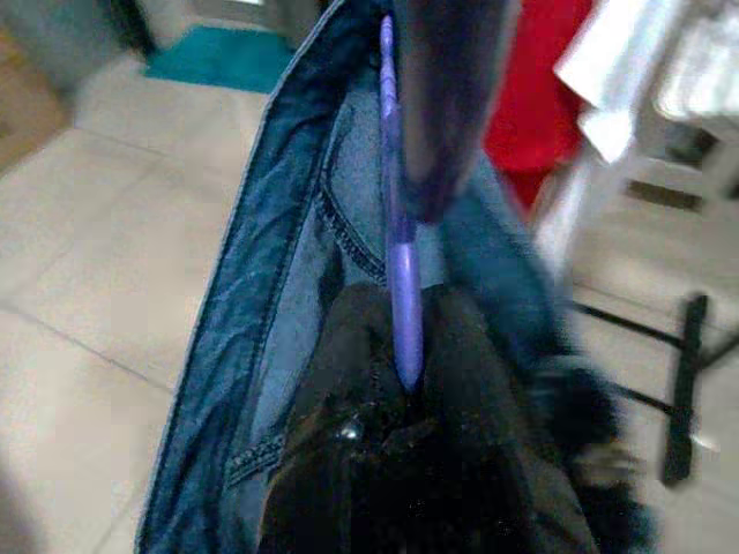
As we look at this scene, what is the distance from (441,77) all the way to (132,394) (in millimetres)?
944

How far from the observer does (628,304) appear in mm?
872

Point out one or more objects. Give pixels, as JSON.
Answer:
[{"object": "purple hanger", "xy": [397, 260]}]

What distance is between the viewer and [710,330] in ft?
2.702

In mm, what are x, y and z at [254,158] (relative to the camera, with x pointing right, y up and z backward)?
(-37, 37, -152)

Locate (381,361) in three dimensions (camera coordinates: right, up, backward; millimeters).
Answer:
(2, -13, -69)

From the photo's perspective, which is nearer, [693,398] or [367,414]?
[367,414]

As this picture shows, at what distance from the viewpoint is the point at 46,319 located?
974 mm

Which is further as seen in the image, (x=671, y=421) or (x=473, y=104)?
(x=671, y=421)

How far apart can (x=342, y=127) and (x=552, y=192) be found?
416mm

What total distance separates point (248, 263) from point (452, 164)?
104 mm

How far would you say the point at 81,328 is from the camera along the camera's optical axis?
0.951 m

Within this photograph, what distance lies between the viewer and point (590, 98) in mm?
381

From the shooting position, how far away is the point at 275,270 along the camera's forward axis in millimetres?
162

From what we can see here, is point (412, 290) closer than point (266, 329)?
Yes

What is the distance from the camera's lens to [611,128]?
1.267 ft

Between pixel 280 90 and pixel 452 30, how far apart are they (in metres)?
0.100

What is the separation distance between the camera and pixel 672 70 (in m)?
0.373
